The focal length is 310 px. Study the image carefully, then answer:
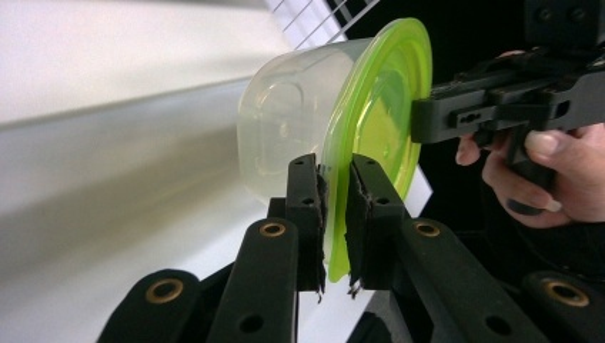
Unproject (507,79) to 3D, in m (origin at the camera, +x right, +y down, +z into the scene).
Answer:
(0.123, -0.056, 0.185)

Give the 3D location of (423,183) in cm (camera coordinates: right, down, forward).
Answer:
(19.7, 1.9, 50.5)

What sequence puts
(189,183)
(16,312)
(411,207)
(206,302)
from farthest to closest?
(411,207), (189,183), (16,312), (206,302)

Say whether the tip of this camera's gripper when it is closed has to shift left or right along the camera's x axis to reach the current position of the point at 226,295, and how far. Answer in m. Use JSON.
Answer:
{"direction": "left", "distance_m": 0.023}

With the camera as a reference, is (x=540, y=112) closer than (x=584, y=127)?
Yes

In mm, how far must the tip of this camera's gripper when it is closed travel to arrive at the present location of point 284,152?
55

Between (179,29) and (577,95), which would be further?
(179,29)

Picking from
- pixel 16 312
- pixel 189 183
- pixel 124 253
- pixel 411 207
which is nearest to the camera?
pixel 16 312

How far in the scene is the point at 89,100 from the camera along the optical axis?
188mm

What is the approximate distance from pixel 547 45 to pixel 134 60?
269 mm

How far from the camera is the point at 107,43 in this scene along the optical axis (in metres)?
0.209

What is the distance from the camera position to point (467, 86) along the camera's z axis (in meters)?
0.180

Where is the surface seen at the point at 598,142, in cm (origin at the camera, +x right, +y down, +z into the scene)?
(18.9, -1.9, 19.6)

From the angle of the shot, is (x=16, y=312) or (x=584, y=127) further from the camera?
(x=584, y=127)

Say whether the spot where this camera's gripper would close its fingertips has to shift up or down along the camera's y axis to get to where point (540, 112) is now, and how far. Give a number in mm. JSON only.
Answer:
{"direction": "up", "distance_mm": 38}

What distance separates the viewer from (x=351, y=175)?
97 millimetres

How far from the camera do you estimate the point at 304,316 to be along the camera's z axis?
0.252m

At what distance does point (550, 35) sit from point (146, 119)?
266 millimetres

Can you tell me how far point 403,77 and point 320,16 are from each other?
37.2cm

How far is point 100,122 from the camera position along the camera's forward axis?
20.0 centimetres

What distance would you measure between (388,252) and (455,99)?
0.122 metres

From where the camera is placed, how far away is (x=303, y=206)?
77 millimetres

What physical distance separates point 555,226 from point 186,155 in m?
0.287

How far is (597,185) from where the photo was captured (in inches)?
7.59

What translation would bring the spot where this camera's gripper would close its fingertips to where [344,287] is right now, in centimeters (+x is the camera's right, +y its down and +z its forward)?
(3.1, 10.3, 18.2)

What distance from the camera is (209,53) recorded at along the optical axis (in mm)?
270
